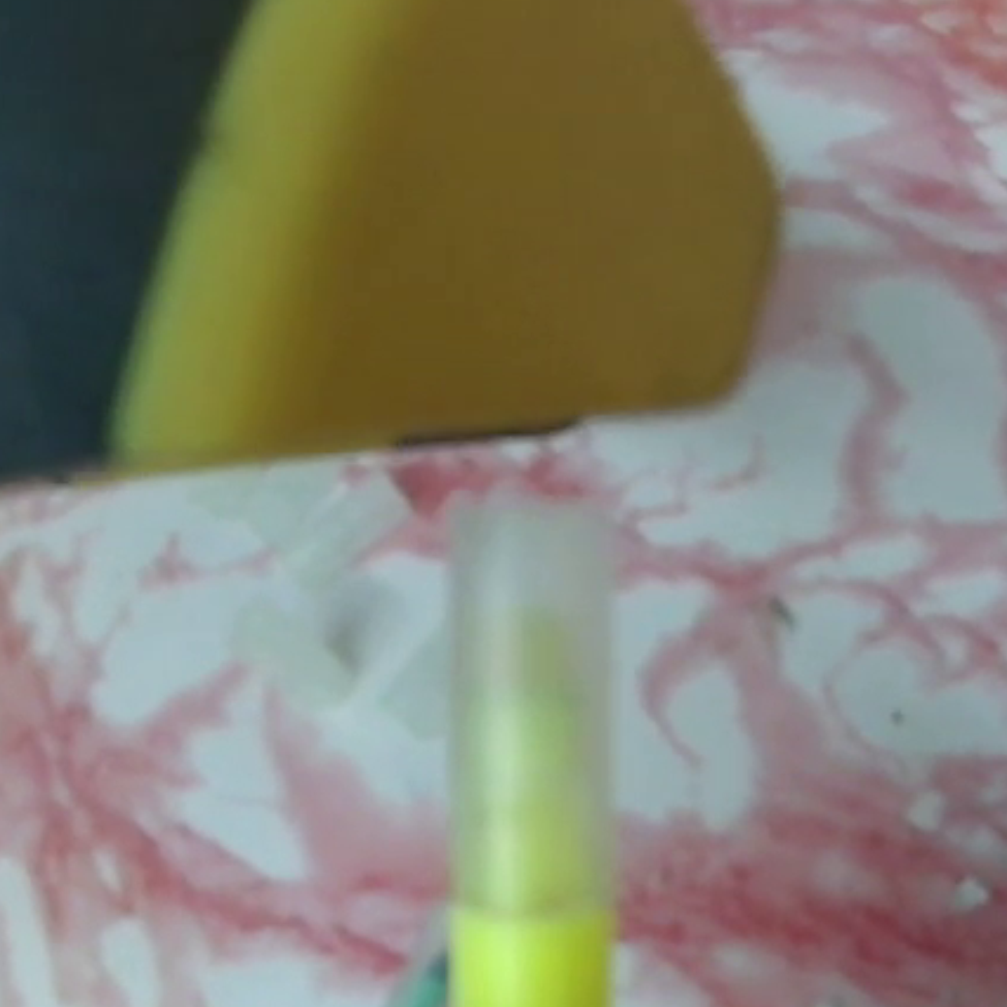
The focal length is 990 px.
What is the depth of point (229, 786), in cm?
23.9
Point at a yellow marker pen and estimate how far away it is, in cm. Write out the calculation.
Pixel: (534, 894)
Endpoints: (453, 946), (611, 946)
Apparent size = 611 - 453 = 158 px
Physical size: about 1.4 cm
Distance = focal length * physical size / apparent size = 990 * 1.4 / 158 = 8.8 cm
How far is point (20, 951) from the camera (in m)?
0.241
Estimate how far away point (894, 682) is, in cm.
19.6
